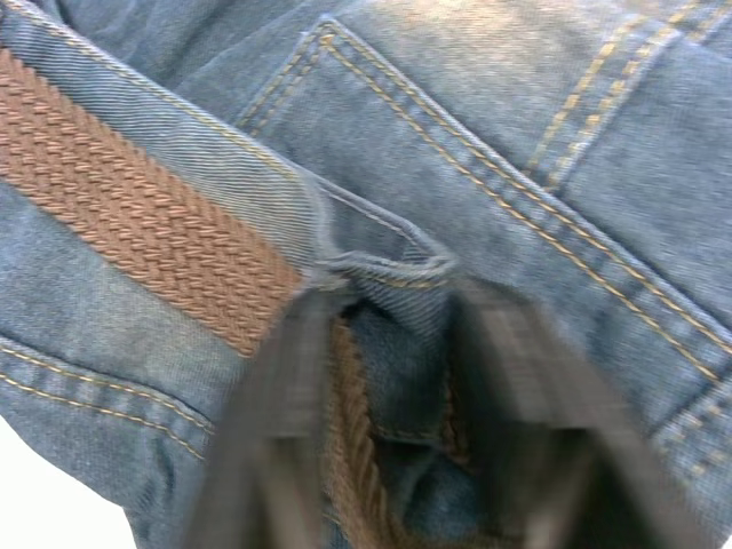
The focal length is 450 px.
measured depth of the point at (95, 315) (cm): 10.7
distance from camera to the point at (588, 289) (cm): 9.0
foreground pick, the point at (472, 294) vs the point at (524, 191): point at (472, 294)
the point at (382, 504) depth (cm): 8.0
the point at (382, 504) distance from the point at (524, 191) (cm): 7.0
